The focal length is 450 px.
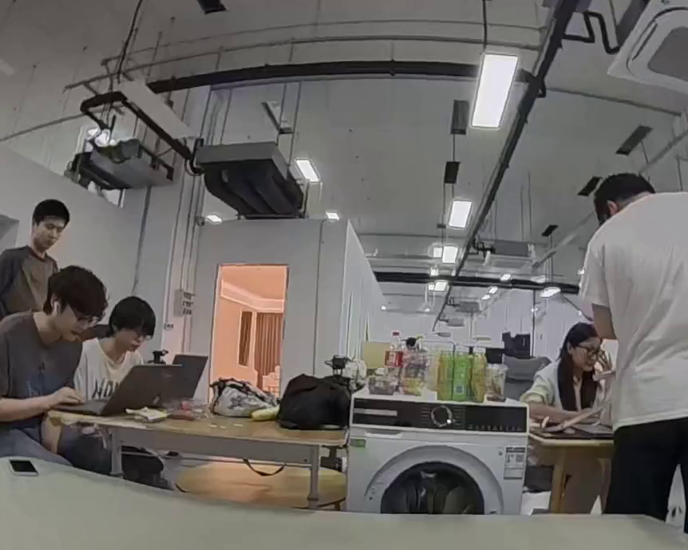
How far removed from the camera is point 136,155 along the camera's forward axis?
17.648 ft

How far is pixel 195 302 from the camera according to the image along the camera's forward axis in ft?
21.672

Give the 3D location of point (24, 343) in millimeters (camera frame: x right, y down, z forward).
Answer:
(-1228, 199, 1460)

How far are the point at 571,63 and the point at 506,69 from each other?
2994 mm

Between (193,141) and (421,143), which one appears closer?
(193,141)

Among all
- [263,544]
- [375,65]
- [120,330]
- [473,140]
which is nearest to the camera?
[263,544]

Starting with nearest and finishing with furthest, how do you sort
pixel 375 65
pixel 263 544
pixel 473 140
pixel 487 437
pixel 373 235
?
pixel 263 544 < pixel 487 437 < pixel 375 65 < pixel 473 140 < pixel 373 235

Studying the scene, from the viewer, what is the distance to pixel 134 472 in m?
1.551

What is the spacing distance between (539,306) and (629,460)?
24.690 feet

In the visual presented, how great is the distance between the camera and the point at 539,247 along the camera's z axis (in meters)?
8.562

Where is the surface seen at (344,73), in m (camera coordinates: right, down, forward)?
(-0.020, -1.961, 4.194)

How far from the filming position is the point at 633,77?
9.623ft

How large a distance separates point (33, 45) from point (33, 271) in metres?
5.735

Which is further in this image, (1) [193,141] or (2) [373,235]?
(2) [373,235]

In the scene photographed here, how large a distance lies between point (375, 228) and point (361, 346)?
102.44 inches

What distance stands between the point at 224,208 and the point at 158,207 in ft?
3.597

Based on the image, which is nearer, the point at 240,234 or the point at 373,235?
the point at 240,234

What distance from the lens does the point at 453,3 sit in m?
4.777

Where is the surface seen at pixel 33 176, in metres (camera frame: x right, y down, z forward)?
(-3.678, -1.342, 4.634)

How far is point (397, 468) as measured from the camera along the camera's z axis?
133.3 centimetres

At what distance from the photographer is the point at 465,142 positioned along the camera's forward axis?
25.585 ft

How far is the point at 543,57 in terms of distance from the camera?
3.515 metres

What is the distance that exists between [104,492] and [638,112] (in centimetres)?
796.6
